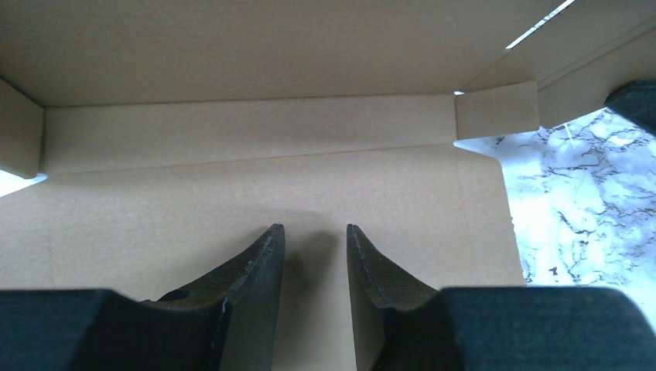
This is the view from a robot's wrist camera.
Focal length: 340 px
How far ahead of the fingertips, along the gripper's axis, is the box at 213,120? Use a full sentence. -> The remaining forward travel before the fingers are even with the box at 213,120 is 1.5 inches.
Is the box at 213,120 found on the right side of the jaws from the camera's view? (yes/no) -> No.
